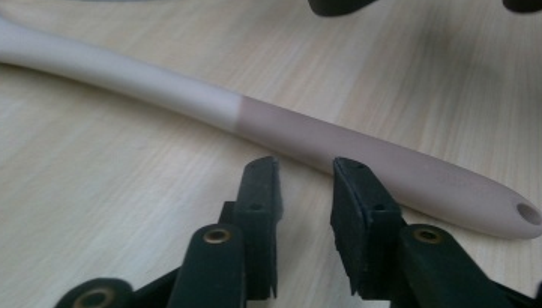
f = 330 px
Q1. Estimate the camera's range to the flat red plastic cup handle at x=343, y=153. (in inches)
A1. I can't see the flat red plastic cup handle here.

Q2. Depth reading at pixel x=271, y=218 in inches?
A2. Roughly 2.9 inches.

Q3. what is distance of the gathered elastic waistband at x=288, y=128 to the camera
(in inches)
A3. This image doesn't seem to have a gathered elastic waistband in it.

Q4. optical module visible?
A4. No.

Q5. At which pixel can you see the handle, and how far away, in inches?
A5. x=316, y=132, 4.3 inches

